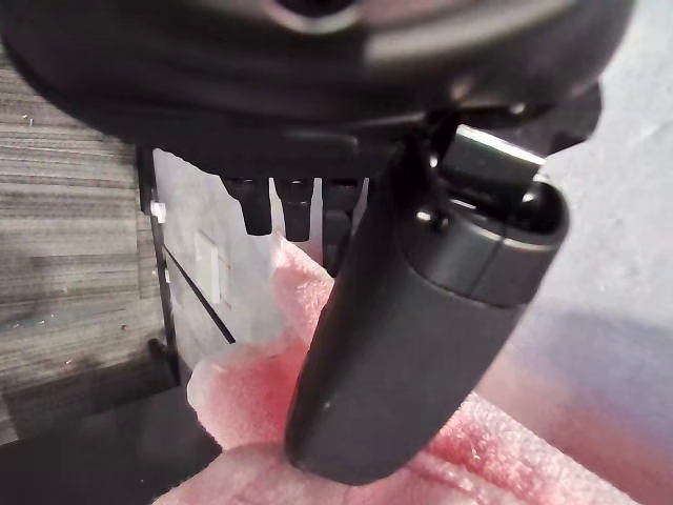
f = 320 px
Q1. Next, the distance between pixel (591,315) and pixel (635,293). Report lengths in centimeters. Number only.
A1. 1.3

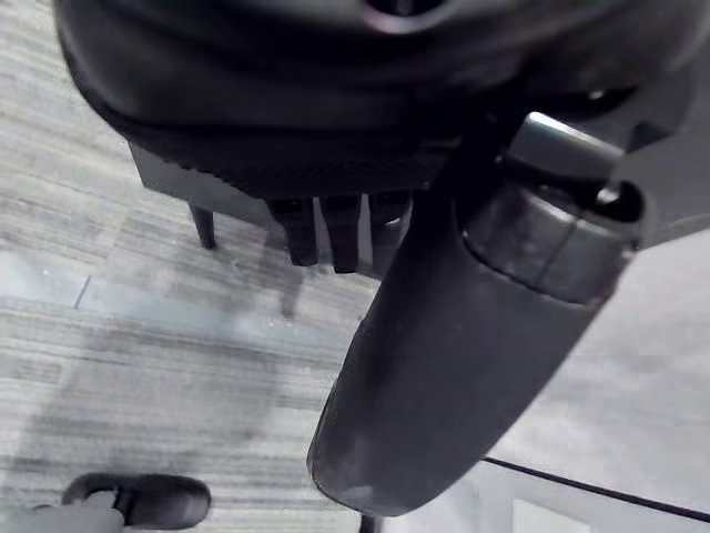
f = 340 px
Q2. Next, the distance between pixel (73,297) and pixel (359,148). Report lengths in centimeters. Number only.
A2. 68.3

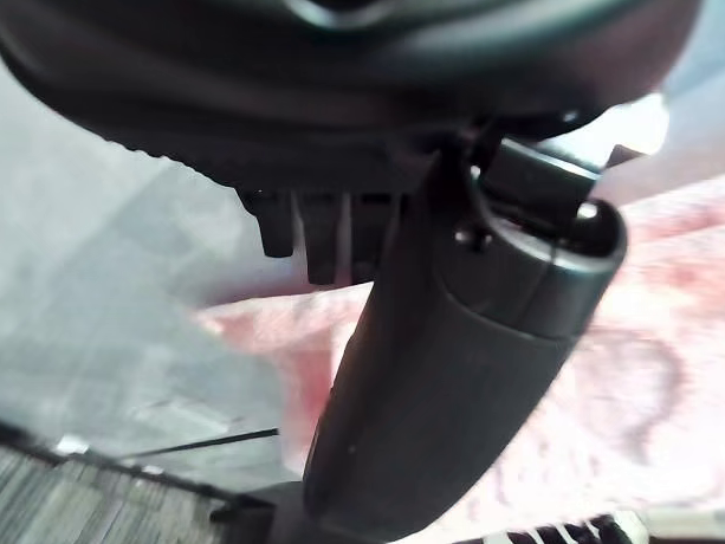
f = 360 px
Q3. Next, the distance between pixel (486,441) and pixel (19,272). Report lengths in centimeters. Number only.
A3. 30.9

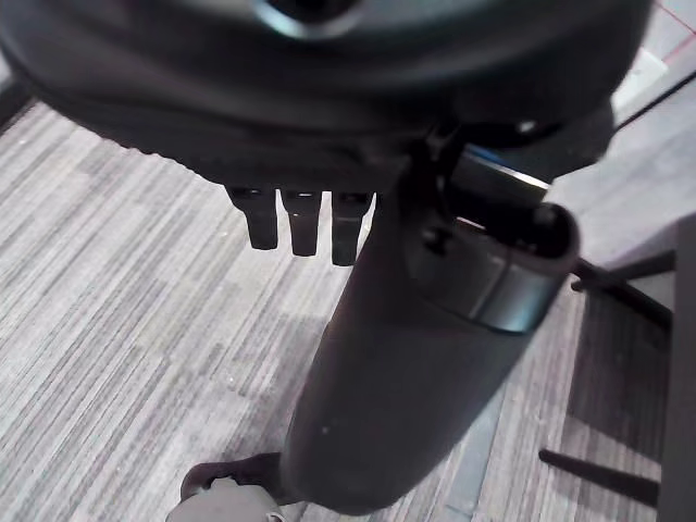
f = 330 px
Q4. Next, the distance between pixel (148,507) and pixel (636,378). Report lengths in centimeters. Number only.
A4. 104.5

